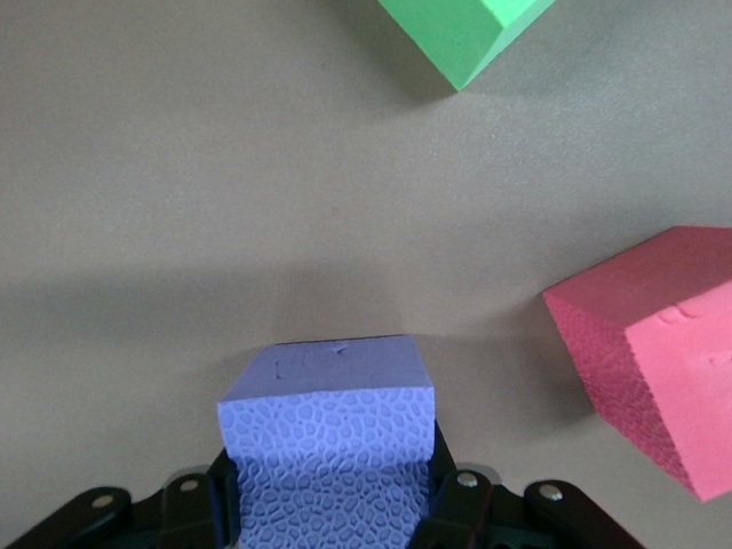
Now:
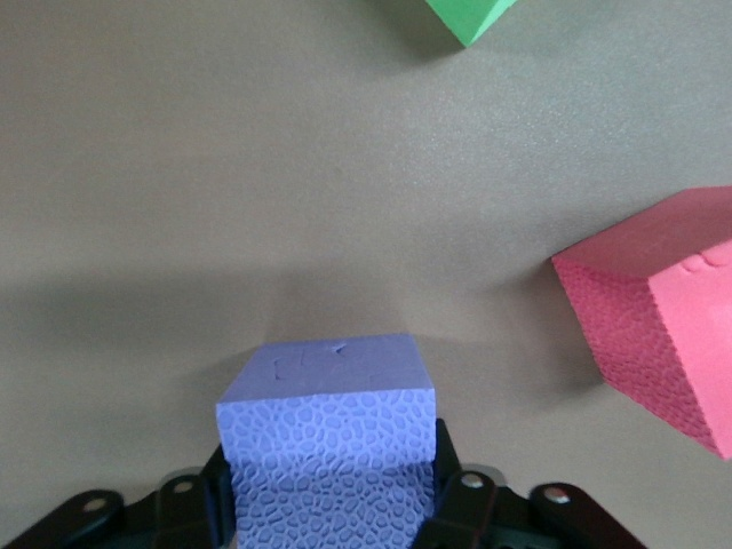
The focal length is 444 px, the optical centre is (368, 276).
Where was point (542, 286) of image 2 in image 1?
[536, 316]
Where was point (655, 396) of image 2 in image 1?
[639, 434]
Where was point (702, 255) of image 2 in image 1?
[678, 307]
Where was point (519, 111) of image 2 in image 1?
[511, 151]
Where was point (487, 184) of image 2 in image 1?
[480, 222]
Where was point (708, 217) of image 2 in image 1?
[690, 263]
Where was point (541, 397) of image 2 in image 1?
[533, 426]
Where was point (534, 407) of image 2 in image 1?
[526, 436]
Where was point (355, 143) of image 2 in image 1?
[351, 183]
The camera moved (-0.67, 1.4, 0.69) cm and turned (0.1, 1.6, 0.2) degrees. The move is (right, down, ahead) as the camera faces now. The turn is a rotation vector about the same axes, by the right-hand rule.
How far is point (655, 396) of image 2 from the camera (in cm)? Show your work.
In image 1: (639, 434)
Lens distortion: small
With the camera's turn undone = (639, 434) rotated by (-0.1, -1.6, -0.2) degrees = (623, 431)
Parallax in y = 431 - 396 = 35 px
Pixels from centre = 431 - 276 = 155 px
Depth = (focal length * move down - pixels from centre * move ahead) / parallax = (444 * 1.4 - 155 * 0.69) / 35 = (621.6 - 106.95) / 35 = 514.65 / 35 = 14.7 cm
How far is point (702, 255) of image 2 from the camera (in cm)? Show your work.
In image 1: (678, 307)
Lens distortion: small
With the camera's turn undone = (678, 307) rotated by (-0.1, -1.6, -0.2) degrees = (660, 306)
Parallax in y = 306 - 255 = 51 px
Pixels from centre = 306 - 276 = 30 px
Depth = (focal length * move down - pixels from centre * move ahead) / parallax = (444 * 1.4 - 30 * 0.69) / 51 = (621.6 - 20.7) / 51 = 600.9 / 51 = 11.8 cm
